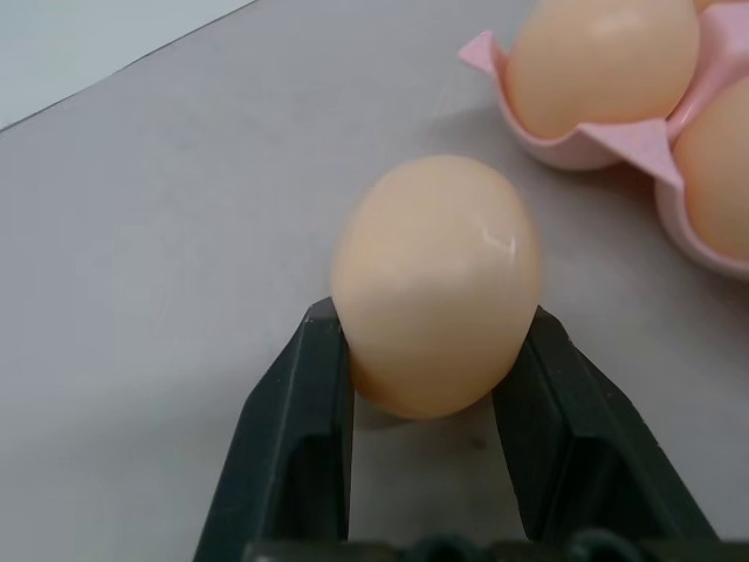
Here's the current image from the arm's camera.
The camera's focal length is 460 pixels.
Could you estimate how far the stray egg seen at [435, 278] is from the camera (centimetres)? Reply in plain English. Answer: The distance between the lens and the stray egg seen at [435, 278] is 6.8 cm.
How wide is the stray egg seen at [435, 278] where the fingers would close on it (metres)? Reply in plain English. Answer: The real-world width of the stray egg seen at [435, 278] is close to 0.034 m.
